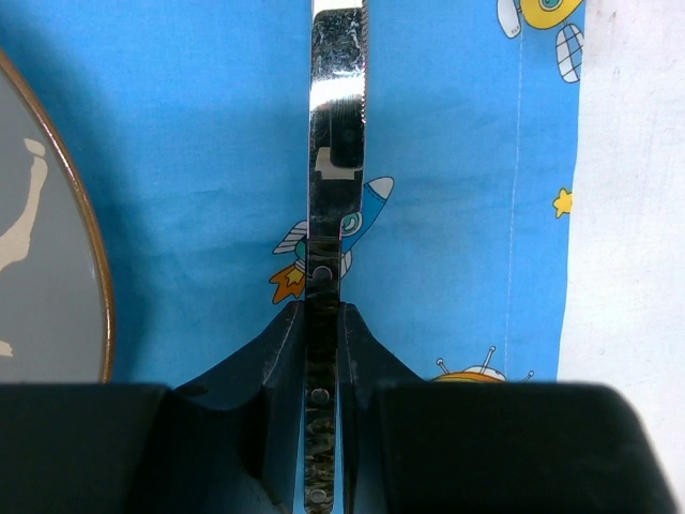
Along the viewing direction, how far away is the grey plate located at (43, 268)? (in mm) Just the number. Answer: 113
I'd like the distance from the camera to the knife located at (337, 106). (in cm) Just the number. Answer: 11.7
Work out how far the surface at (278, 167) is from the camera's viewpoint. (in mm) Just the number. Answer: 139
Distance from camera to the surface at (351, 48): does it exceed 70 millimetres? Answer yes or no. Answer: yes
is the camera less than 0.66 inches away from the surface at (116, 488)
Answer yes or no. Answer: no
